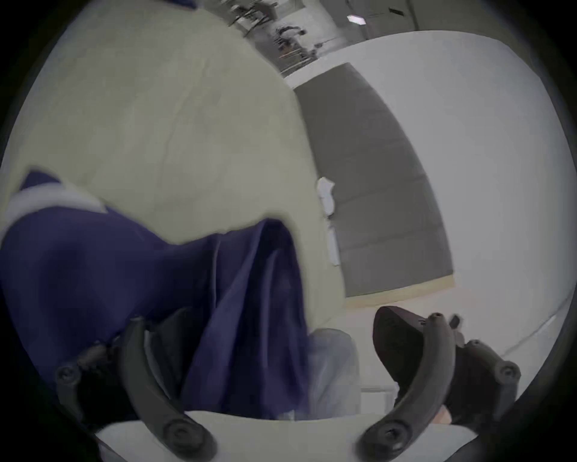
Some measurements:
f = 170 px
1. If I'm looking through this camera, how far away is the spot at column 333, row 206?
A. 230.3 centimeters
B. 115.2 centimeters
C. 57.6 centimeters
C
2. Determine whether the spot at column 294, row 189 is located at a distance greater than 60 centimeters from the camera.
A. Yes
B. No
B
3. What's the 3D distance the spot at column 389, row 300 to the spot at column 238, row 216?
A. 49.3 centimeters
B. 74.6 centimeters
A
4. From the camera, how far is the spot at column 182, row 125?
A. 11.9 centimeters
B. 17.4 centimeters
B
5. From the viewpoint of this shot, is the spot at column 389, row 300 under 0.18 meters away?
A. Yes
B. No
B
